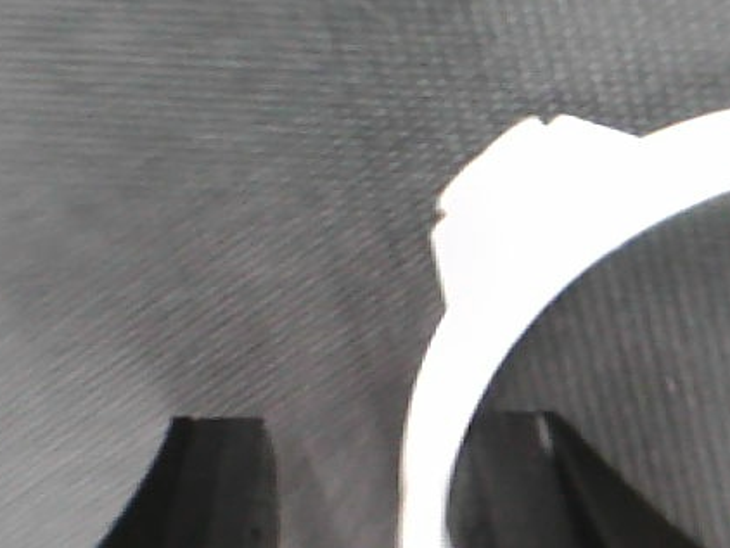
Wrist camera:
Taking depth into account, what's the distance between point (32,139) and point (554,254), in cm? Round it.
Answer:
Straight line: 8 cm.
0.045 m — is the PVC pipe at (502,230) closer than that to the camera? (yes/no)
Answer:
No
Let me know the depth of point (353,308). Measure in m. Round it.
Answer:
Approximately 0.13 m.
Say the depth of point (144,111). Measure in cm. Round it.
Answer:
Close to 12 cm.
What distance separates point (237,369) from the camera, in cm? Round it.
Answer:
Around 13 cm.
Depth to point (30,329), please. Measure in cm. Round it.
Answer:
Maybe 13 cm.
